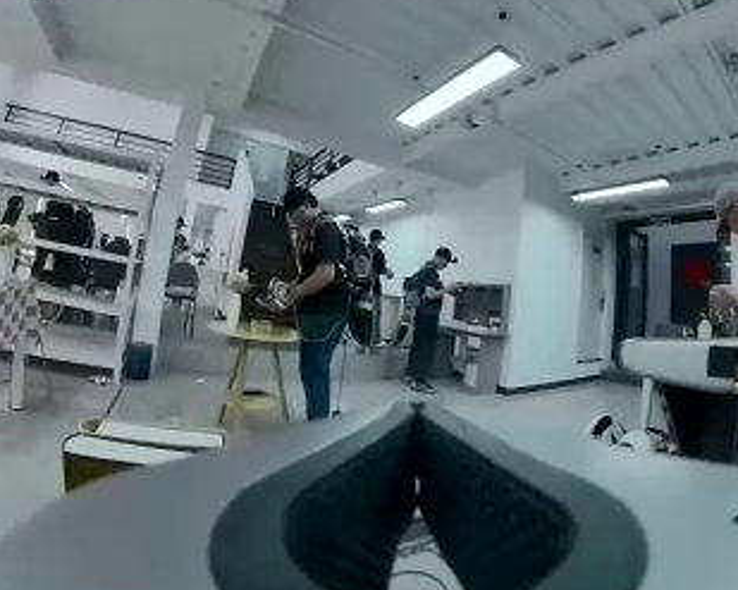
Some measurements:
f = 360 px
### How much distance separates the camera from the surface at (x=87, y=123)?
approx. 5.76m

### The surface at (x=502, y=390) and the surface at (x=139, y=261): which one is nearer to the camera?
the surface at (x=139, y=261)

### the depth at the surface at (x=564, y=187)?
approx. 4.17m

### Is the separation between the surface at (x=488, y=287) and the camera under 2.6m?
no

### Between the surface at (x=502, y=390) and the surface at (x=564, y=187), what's the distance?
approx. 2.74m

### Any idea how far the surface at (x=139, y=261) is from the surface at (x=330, y=228)?
approx. 2.01m

